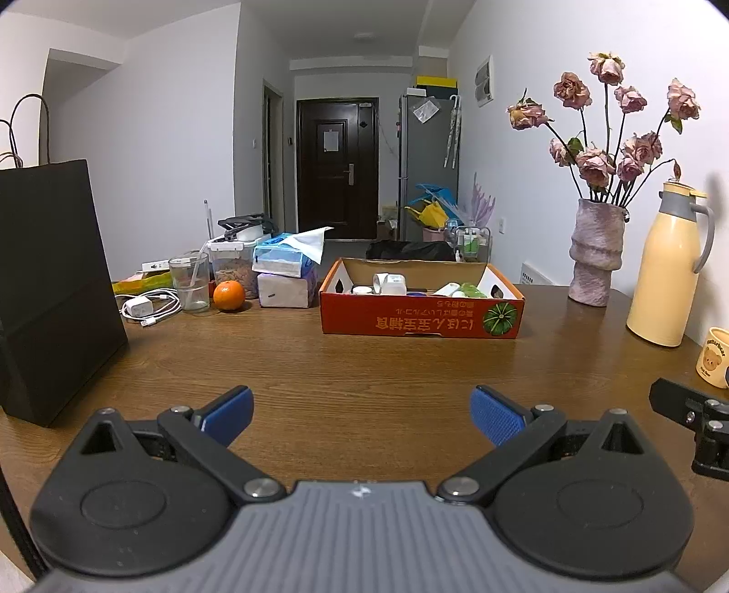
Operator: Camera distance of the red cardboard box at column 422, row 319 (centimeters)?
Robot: ~53.7 cm
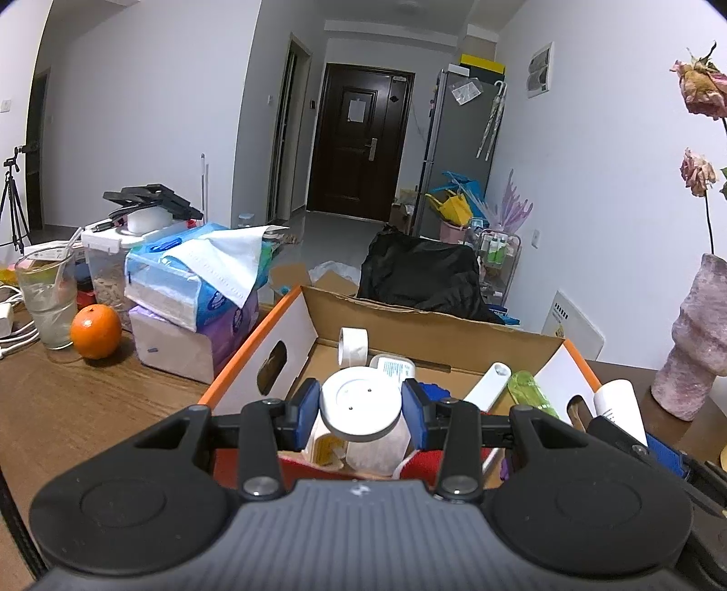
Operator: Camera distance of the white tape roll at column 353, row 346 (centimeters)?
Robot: ~35.0 cm
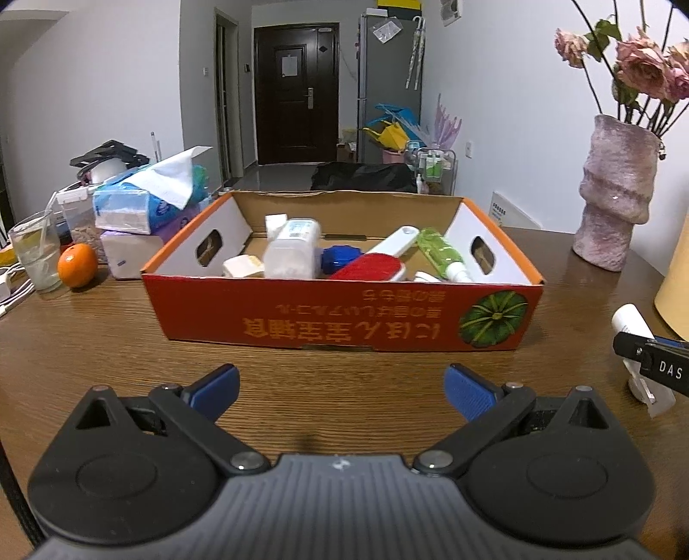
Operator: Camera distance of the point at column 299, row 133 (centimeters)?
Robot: ~426.0 cm
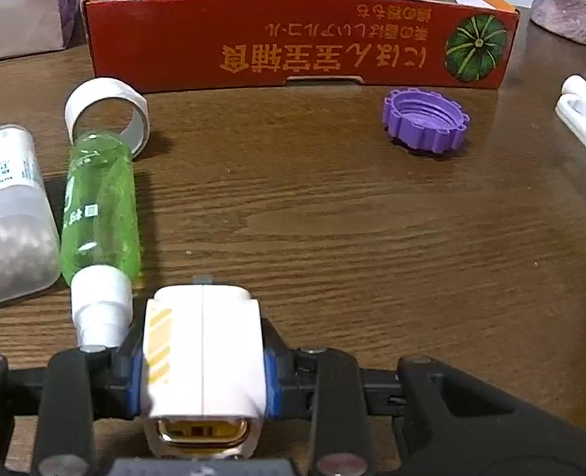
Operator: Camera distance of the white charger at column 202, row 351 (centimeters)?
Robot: ~11.3 cm
